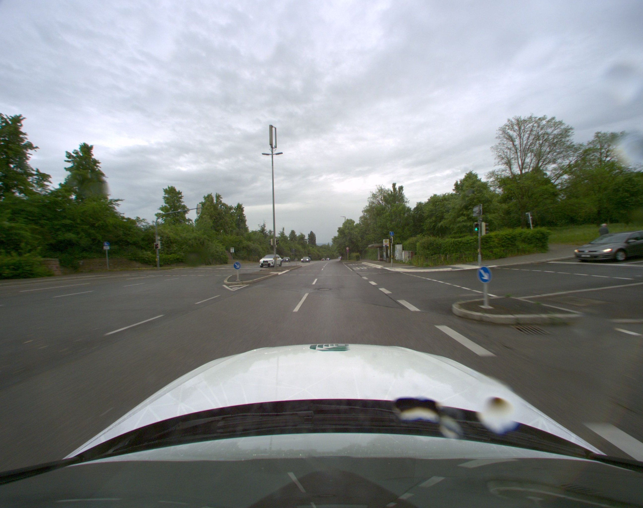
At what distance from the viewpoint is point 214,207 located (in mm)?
45853

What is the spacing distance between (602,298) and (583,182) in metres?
29.3

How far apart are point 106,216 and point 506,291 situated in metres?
34.7

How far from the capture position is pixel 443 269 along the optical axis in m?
16.8

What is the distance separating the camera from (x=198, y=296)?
9.18m

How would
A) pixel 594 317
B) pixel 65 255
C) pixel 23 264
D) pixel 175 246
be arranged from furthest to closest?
1. pixel 175 246
2. pixel 65 255
3. pixel 23 264
4. pixel 594 317

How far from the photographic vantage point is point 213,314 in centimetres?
632

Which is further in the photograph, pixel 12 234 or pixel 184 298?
pixel 12 234

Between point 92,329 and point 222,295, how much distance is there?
13.9ft

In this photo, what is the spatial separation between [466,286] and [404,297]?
3165 mm

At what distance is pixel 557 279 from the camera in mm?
9420

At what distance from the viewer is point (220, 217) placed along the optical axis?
4666 centimetres

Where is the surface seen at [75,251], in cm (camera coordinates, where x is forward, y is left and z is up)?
(2252, 2348, 10)

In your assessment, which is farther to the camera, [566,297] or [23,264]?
[23,264]

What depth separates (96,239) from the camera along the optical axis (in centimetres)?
2366

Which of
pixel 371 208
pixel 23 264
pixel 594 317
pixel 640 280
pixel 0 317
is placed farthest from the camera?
pixel 371 208

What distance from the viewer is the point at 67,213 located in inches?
919

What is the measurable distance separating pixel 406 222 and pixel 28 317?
114 ft

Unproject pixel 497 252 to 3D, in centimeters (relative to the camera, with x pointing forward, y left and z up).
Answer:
(1807, -1284, -2)

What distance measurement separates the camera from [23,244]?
16297 millimetres

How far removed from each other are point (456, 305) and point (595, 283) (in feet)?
20.4

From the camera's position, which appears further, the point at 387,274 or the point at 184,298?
the point at 387,274

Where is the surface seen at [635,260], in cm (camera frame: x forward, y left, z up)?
(1218, -1567, -39)
